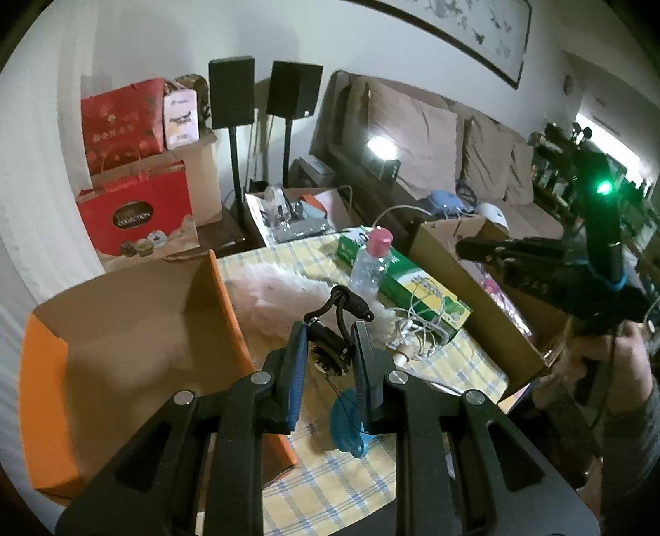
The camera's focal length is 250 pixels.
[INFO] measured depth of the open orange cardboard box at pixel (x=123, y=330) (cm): 26.3
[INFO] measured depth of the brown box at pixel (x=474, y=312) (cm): 35.6
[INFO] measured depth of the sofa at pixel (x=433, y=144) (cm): 99.8
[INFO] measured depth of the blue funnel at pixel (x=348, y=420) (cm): 20.7
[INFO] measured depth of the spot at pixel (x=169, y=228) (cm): 56.9
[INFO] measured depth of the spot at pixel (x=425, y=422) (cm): 5.8
